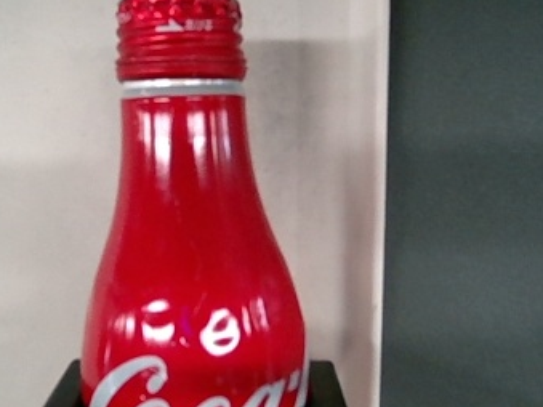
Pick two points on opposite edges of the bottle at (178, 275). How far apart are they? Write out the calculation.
Actual size ~ 4.0 cm
Endpoints: (96, 275), (289, 275)
Size in pixels = 289 - 96 = 193 px
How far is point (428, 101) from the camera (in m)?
0.184
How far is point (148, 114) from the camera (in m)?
0.125
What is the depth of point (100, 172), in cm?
18.9
